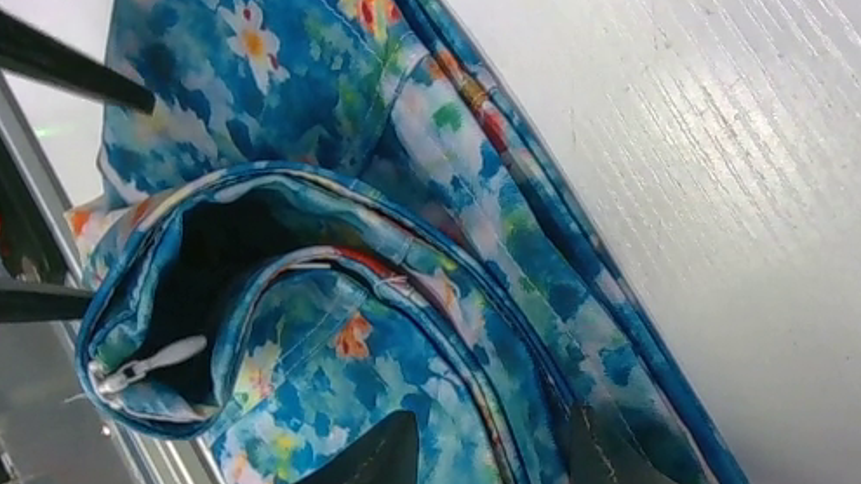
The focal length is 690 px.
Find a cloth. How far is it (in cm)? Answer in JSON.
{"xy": [336, 237], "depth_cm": 17.3}
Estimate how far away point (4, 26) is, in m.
0.153
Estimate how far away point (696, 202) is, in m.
0.127
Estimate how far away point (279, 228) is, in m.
0.179
